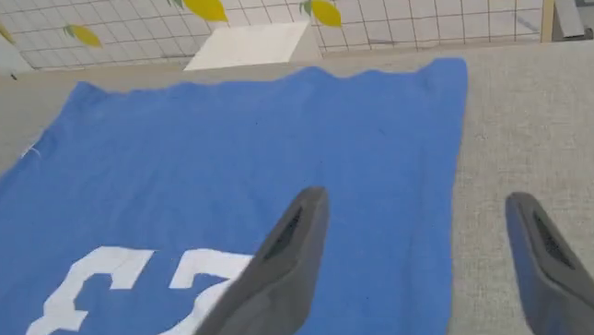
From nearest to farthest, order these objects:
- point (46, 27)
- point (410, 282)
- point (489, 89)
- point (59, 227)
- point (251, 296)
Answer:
point (251, 296) < point (410, 282) < point (489, 89) < point (59, 227) < point (46, 27)

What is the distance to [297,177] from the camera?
29.8 centimetres

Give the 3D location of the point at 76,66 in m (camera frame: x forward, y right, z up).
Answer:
(1.253, -0.533, 0.250)

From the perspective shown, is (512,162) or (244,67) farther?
(244,67)

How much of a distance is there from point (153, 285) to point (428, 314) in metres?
0.156

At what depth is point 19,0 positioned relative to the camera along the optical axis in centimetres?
113.9

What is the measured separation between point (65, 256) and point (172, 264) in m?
0.081

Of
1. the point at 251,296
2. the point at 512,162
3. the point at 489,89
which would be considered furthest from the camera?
the point at 489,89

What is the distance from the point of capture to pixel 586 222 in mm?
208

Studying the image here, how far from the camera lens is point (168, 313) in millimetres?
260

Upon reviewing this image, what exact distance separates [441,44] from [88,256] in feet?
2.447

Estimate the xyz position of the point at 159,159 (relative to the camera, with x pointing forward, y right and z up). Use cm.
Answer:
(36.3, -9.8, 0.6)

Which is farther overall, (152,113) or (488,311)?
(152,113)

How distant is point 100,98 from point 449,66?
0.318 meters

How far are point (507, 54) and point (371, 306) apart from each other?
22.9 cm

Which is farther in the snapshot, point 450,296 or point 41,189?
point 41,189

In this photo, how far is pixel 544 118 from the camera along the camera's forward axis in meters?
0.268

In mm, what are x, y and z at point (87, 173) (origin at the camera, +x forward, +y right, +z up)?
(379, -152, -5)

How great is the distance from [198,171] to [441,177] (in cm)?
16.8

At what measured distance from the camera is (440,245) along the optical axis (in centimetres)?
22.7

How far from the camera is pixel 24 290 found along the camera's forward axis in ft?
1.015

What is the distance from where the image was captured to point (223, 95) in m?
0.386

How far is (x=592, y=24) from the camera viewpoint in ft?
2.859
